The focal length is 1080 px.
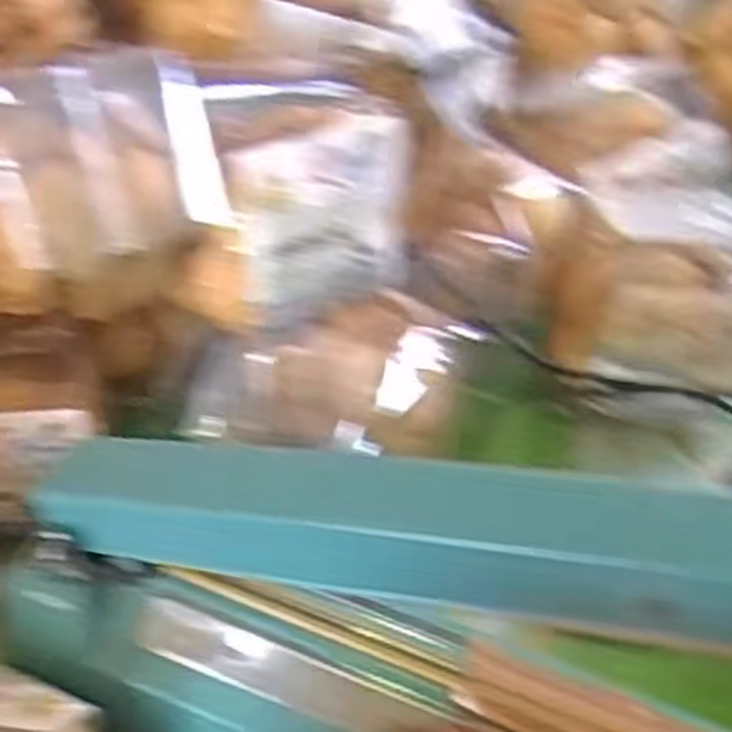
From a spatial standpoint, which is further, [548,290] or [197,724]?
[548,290]

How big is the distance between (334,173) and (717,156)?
0.23 meters

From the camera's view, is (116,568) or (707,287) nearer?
(116,568)

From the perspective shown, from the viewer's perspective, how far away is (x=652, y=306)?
48.0cm

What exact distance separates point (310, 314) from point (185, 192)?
71 millimetres

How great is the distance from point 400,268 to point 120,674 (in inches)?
7.92

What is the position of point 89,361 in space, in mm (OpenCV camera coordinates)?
(-115, -2, 441)

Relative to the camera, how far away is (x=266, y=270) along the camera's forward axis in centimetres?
40.5

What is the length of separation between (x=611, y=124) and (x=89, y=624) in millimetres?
361

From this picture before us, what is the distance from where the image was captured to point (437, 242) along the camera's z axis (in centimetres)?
49.7

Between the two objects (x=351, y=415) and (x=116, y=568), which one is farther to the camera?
(x=351, y=415)

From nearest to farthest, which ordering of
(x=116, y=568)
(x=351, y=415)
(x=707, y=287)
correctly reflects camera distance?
(x=116, y=568) → (x=351, y=415) → (x=707, y=287)

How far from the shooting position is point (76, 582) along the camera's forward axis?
1.139ft

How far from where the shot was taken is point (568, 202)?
52.2cm

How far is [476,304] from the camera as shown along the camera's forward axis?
1.625 ft

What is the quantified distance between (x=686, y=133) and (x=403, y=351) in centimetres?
19.6

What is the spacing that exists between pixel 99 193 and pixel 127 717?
0.596ft

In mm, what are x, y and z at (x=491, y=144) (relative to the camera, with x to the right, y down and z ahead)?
(56, -101, 527)

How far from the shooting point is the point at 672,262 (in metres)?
0.50

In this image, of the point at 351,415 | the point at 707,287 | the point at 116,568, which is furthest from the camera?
the point at 707,287

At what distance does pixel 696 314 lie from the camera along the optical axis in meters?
0.48

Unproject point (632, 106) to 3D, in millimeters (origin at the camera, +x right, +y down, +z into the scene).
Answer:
(127, -124, 563)

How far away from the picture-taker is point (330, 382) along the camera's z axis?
1.419 feet
